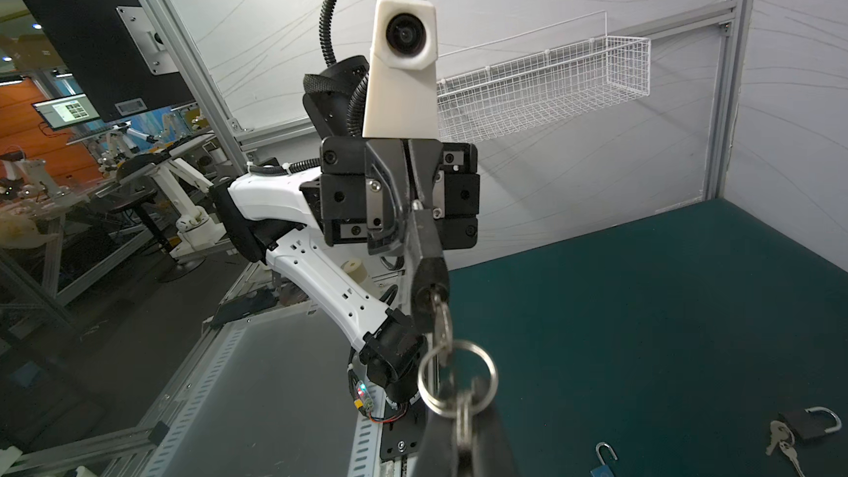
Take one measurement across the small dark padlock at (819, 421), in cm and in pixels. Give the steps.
Actual size ≈ 6.3 cm
Edges: (789, 427), (839, 418)
Size in pixels = sqrt((839 - 789)^2 + (427 - 418)^2) = 51 px
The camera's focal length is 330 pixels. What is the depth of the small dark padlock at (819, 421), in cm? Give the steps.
Depth = focal length * actual size / size in pixels = 330 * 6.3 / 51 = 40.8 cm
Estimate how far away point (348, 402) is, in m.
0.571
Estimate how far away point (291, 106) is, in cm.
65.5
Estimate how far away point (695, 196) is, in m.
0.832
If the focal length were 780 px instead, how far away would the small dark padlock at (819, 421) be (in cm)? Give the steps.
Depth = focal length * actual size / size in pixels = 780 * 6.3 / 51 = 96.4 cm
